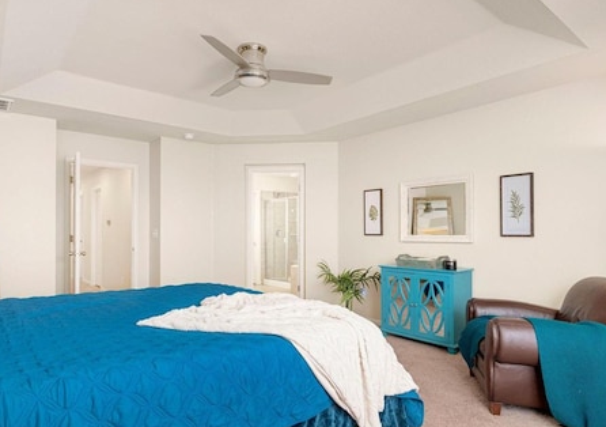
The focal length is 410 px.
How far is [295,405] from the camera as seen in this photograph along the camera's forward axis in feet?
5.25

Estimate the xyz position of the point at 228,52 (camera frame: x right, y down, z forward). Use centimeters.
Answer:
(-51, -110, 290)

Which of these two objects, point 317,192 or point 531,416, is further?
point 317,192

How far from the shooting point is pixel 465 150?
4289 millimetres

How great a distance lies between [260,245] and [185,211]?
11.9 ft

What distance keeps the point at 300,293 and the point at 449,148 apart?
264 cm

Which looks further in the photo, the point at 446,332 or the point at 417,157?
the point at 417,157

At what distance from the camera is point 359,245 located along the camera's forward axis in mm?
5287

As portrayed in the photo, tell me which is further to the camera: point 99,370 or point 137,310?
point 137,310

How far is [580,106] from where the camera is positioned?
3527mm

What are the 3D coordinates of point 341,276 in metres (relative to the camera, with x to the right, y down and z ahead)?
(0.48, 0.80, 5.06)

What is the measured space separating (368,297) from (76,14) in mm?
4119

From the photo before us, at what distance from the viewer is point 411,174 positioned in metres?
4.75

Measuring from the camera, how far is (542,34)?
121 inches

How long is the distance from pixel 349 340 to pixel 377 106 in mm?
3019

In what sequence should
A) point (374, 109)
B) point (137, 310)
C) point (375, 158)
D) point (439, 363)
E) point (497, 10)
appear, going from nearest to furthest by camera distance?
point (137, 310), point (497, 10), point (439, 363), point (374, 109), point (375, 158)

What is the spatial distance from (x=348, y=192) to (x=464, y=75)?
2.22 m

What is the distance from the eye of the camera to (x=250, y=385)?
1502 mm

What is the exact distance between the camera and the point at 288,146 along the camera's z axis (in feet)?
18.5

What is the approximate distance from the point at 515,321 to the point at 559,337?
0.23 metres

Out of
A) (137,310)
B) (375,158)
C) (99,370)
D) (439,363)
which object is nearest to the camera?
(99,370)

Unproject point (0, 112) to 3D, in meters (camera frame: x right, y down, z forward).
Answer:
(-3.01, -1.00, 4.09)

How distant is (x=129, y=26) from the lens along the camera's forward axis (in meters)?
3.16
